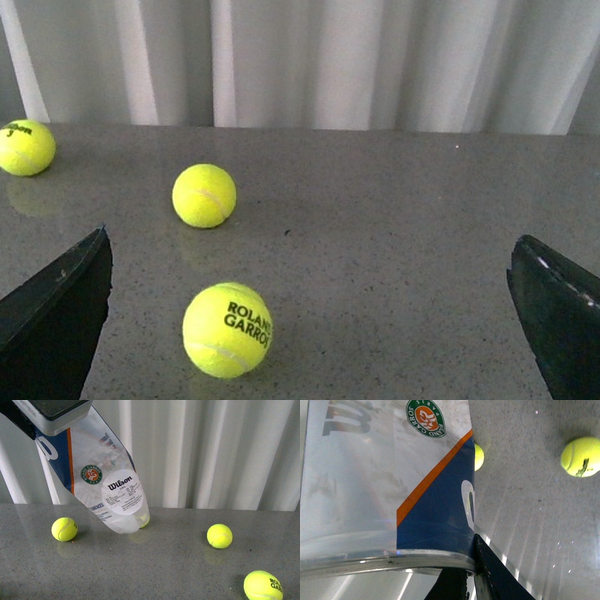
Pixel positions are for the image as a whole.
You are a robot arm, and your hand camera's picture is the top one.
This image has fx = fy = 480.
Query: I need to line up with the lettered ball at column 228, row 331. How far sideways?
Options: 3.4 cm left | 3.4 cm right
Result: 3.4 cm left
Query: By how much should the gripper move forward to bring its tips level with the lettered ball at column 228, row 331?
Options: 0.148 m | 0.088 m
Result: 0.148 m
